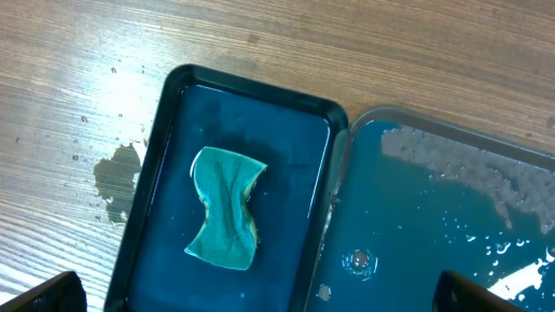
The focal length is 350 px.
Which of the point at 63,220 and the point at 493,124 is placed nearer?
the point at 63,220

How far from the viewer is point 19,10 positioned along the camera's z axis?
36.6 cm

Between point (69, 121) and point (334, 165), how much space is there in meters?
0.286

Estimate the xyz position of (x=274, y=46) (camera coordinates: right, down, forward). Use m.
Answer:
(-0.004, -0.121, 0.391)

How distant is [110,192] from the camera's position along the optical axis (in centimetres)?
35.8

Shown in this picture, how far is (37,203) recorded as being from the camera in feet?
1.148

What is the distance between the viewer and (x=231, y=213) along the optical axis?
0.338 m

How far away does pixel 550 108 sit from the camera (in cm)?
41.6

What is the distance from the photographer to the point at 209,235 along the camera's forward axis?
0.334m

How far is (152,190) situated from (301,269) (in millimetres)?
177

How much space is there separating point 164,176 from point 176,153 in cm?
2.8

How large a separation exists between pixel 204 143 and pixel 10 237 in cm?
22.3

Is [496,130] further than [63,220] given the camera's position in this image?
Yes

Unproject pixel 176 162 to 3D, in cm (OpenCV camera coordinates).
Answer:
(-10.8, 0.8, 36.6)

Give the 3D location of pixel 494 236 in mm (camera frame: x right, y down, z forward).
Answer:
(239, 89, 393)

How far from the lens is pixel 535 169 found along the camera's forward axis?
40.3 cm

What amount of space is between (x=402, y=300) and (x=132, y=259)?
29.0 centimetres

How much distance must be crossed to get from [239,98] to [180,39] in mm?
93

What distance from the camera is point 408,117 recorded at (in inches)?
15.21

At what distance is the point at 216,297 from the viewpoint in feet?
1.179
